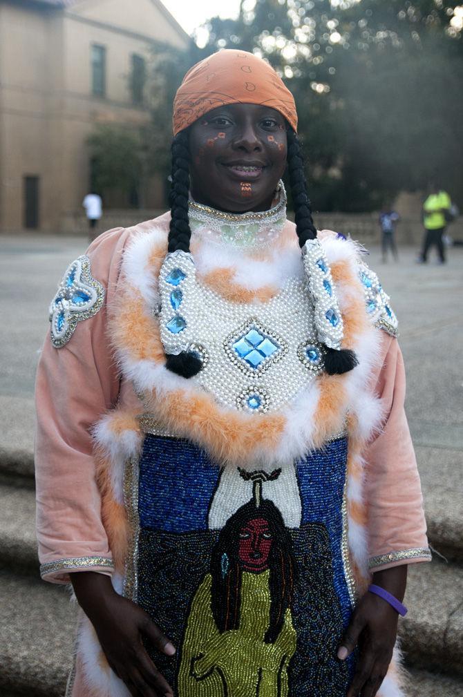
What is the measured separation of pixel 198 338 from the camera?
1.61 m

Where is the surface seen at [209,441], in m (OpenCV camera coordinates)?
(-0.05, 0.19, 1.57)

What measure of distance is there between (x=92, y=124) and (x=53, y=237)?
6.84 m

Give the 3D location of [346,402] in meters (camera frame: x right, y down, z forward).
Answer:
(0.25, 0.12, 1.66)

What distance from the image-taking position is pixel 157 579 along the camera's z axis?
1656 millimetres

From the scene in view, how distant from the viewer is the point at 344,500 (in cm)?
177

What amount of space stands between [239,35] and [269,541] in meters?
30.7

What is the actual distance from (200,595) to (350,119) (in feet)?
90.5

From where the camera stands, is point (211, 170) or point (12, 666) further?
point (12, 666)

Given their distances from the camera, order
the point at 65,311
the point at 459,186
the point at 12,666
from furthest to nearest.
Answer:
the point at 459,186, the point at 12,666, the point at 65,311

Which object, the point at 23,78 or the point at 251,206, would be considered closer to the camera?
the point at 251,206

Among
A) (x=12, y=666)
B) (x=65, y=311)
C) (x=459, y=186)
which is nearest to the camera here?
(x=65, y=311)

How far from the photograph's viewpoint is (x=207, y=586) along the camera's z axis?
1.64 meters

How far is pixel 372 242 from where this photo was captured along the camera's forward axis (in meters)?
24.5

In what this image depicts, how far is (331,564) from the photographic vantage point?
1.71 m

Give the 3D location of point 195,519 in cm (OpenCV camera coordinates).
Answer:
(-8, 36, 163)

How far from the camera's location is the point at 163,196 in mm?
36781

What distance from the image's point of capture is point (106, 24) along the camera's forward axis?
32.0 meters

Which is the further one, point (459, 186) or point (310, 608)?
point (459, 186)

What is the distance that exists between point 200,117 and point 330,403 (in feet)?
2.32

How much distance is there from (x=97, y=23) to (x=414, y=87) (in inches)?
550

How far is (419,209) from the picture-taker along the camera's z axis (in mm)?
35688

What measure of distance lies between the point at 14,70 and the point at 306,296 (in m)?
32.3
